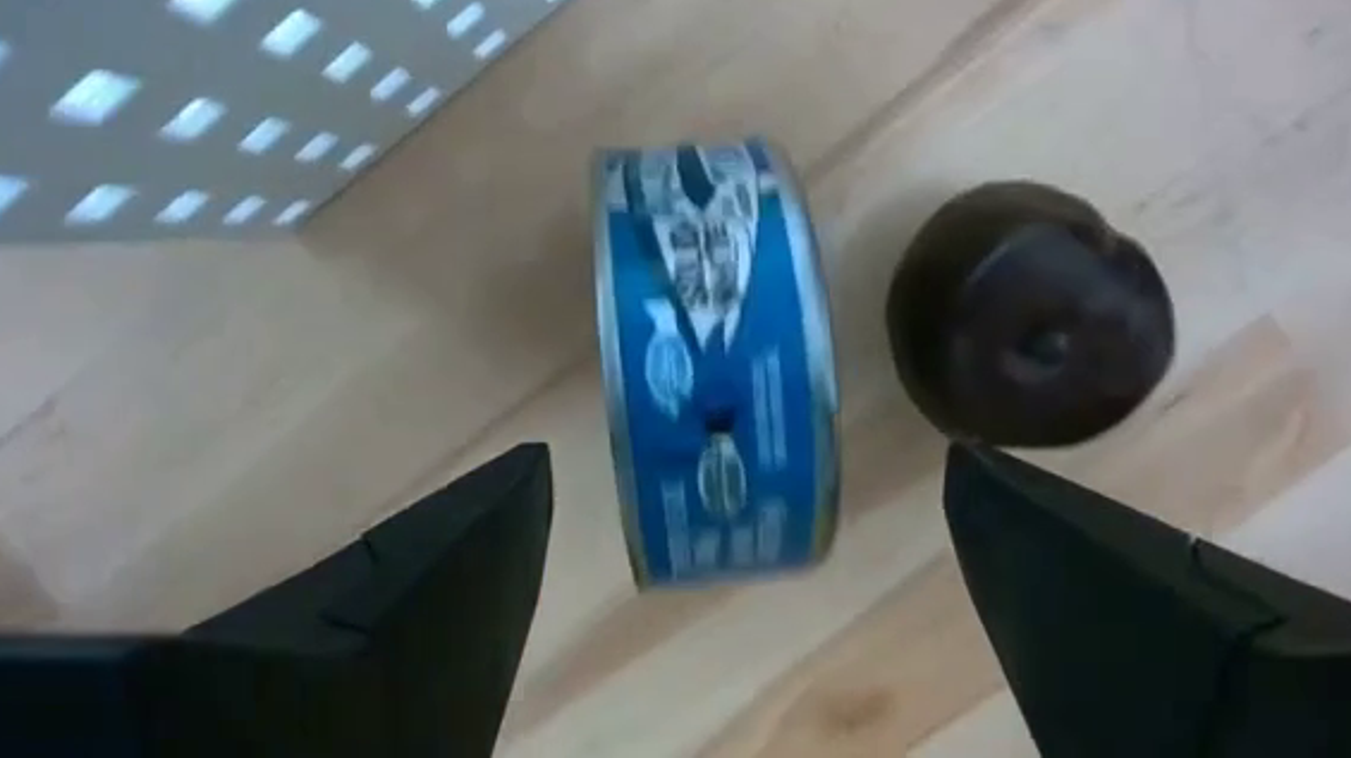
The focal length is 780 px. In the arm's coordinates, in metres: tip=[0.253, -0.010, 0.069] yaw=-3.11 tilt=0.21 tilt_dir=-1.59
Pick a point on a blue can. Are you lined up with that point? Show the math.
Blue can: at (711, 292)
Where the gripper would land: (752, 462)
Gap right in the picture ≈ -0.005 m
Gap up in the picture ≈ 0.024 m
Picture right, in the arm's axes = (cos(yaw), sin(yaw)) = (cos(-3.11), sin(-3.11)) = (-1.000, -0.032)
Picture up, in the arm's axes = (-sin(yaw), cos(yaw)) = (0.032, -1.000)
Move = gap right × picture right + gap up × picture up = -0.005 × (-1.000, -0.032) + 0.024 × (0.032, -1.000) = (0.006, -0.024) m
New position = tip + move = (0.253, -0.010) + (0.006, -0.024) = (0.259, -0.034) m
Distance to move = √(0.006² + (-0.024)²) = 0.025 m
Lined up (within 0.02 m)? 0.025 ≥ 0.02, so no
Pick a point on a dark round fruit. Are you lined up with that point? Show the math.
Dark round fruit: at (1029, 300)
Where the gripper would land: (752, 462)
Gap right in the picture ≈ 0.056 m
Gap up in the picture ≈ 0.020 m
Picture right, in the arm's axes = (cos(yaw), sin(yaw)) = (cos(-3.11), sin(-3.11)) = (-1.000, -0.032)
Picture up, in the arm's axes = (-sin(yaw), cos(yaw)) = (0.032, -1.000)
Move = gap right × picture right + gap up × picture up = 0.056 × (-1.000, -0.032) + 0.020 × (0.032, -1.000) = (-0.055, -0.022) m
New position = tip + move = (0.253, -0.010) + (-0.055, -0.022) = (0.198, -0.032) m
Distance to move = √((-0.055)² + (-0.022)²) = 0.059 m
Lined up (within 0.02 m)? 0.059 ≥ 0.02, so no
